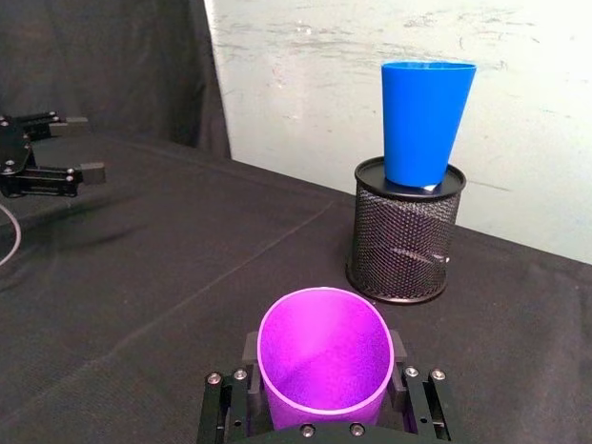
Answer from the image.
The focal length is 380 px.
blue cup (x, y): (426, 120)
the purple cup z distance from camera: 175mm
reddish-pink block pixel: reddish-pink block not visible
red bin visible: nope
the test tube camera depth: not in view
